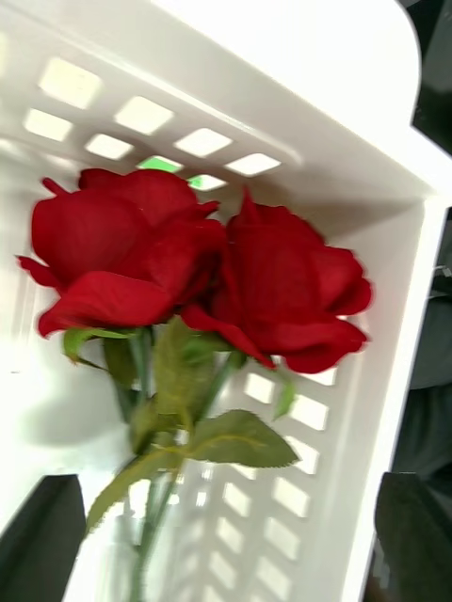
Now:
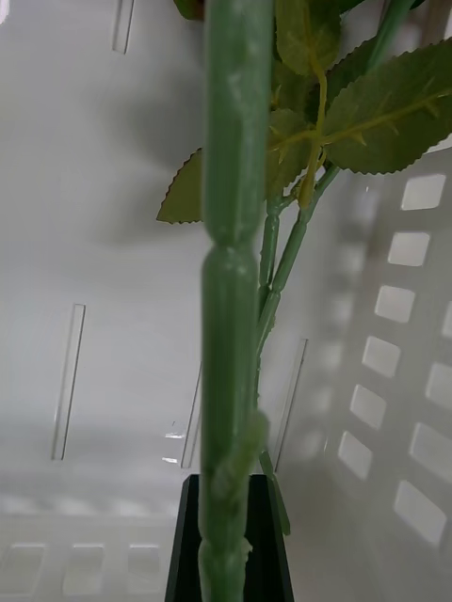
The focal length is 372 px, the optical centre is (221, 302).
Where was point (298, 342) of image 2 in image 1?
[174, 530]
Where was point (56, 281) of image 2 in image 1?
out of view
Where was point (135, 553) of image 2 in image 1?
out of view
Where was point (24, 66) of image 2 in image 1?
out of view
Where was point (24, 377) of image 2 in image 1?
out of view
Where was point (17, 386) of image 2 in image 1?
out of view
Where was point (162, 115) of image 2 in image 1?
[58, 408]
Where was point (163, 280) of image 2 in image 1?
hidden
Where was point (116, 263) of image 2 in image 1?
hidden
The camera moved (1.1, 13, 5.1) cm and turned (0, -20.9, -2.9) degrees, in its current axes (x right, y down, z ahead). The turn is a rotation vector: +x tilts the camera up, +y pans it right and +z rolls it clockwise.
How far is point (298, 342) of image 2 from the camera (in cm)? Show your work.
Same point in image 1: (174, 530)
Lens distortion: small
Corrected for the turn = (174, 530) rotated by (0, 20.9, 2.9) degrees = (300, 534)
Parallax in y = 534 - 342 = 192 px
Pixels from centre = 534 - 302 = 232 px
Depth = (focal length * move down - pixels from centre * move ahead) / parallax = (372 * 13 - 232 * 5.1) / 192 = (4836 - 1183.2) / 192 = 3652.8 / 192 = 19.0 cm
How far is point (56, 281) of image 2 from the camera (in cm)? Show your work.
Same point in image 1: out of view, so can't triangulate
Estimated depth ≈ 15.7 cm
